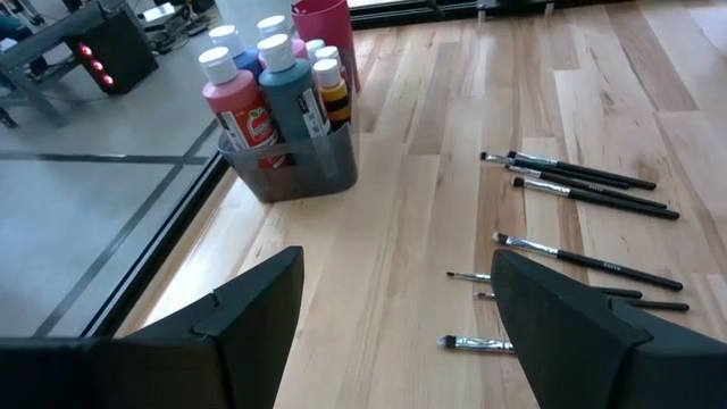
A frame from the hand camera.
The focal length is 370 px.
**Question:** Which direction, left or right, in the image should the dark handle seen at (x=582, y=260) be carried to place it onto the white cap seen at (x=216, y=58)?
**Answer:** left

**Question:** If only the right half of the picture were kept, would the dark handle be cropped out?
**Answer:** no

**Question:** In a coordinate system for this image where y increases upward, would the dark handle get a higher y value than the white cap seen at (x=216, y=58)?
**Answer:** no

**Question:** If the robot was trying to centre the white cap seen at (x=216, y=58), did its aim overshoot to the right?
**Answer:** yes

